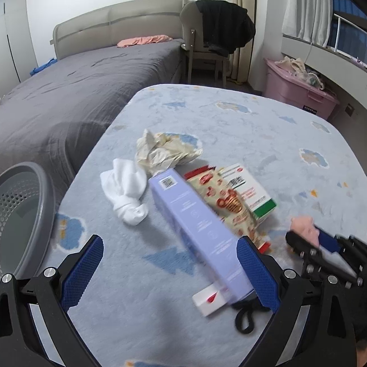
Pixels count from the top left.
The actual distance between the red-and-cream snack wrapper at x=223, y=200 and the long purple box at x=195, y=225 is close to 2.2 inches.
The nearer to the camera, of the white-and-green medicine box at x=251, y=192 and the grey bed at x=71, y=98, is the white-and-green medicine box.
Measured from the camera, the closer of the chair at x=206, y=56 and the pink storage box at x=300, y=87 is the pink storage box.
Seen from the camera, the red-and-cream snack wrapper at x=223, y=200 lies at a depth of 7.4 inches.
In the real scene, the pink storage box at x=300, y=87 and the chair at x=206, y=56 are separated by 32.4 inches, point to point.
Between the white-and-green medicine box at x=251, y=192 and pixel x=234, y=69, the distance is 77.6 inches.
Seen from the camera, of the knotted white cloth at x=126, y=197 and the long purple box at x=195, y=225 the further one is the knotted white cloth.
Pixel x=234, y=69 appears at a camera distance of 62.6 inches.
